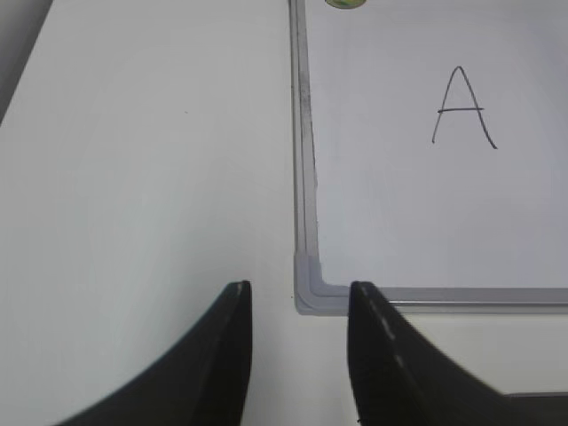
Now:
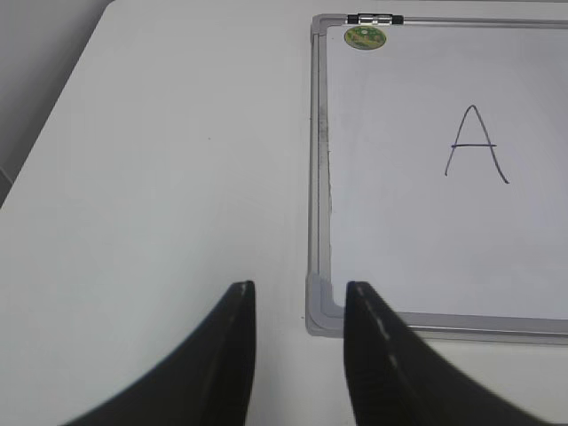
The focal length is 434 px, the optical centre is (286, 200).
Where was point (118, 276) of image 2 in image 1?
[97, 265]
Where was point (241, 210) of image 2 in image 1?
[223, 189]
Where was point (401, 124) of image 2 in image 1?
[386, 90]
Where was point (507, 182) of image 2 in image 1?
[495, 147]
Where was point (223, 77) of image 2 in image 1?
[196, 44]
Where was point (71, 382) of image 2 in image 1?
[56, 377]
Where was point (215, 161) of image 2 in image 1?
[192, 137]
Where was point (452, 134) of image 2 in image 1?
[438, 98]
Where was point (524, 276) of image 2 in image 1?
[513, 244]
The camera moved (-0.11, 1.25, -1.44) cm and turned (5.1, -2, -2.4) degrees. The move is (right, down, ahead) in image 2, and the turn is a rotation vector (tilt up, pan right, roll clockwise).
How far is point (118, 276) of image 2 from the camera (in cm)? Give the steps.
Same point in image 1: (97, 265)
Lens distortion: small
Corrected for the turn = (97, 265) rotated by (-5.1, 2, 2.4) degrees = (108, 296)
Disparity in y = 296 − 276 = 20 px
Pixels from centre = 296 − 200 = 96 px
Depth = (focal length × move down − pixels from centre × move ahead) / disparity = (434 × 1.25 − 96 × (-1.44)) / 20 = (542.5 − (-138.24)) / 20 = 680.74 / 20 = 34.0 cm
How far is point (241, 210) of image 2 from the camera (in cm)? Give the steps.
Same point in image 1: (223, 189)
Lens distortion: small
Corrected for the turn = (223, 189) rotated by (-5.1, 2, 2.4) degrees = (238, 225)
Disparity in y = 225 − 210 = 15 px
Pixels from centre = 225 − 200 = 25 px
Depth = (focal length × move down − pixels from centre × move ahead) / disparity = (434 × 1.25 − 25 × (-1.44)) / 15 = (542.5 − (-36)) / 15 = 578.5 / 15 = 38.6 cm
